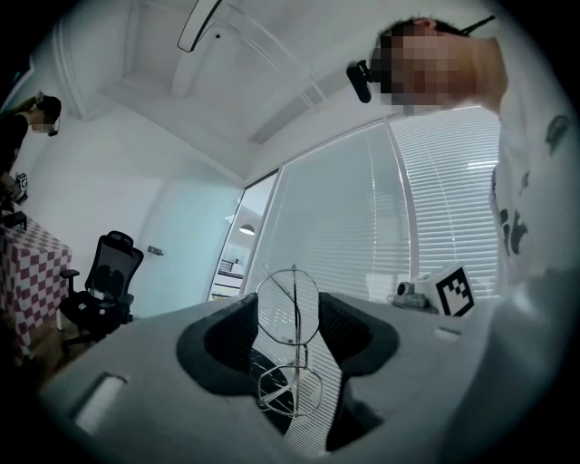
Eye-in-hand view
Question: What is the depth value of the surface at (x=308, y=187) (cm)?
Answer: It's 106.6 cm away.

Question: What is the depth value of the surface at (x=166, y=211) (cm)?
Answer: It's 149.0 cm away.

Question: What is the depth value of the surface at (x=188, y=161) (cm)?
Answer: It's 169.3 cm away.

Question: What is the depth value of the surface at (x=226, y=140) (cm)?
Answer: It's 214.8 cm away.

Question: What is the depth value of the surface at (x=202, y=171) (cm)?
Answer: It's 186.0 cm away.

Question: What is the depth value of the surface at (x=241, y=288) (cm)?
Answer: It's 114.9 cm away.

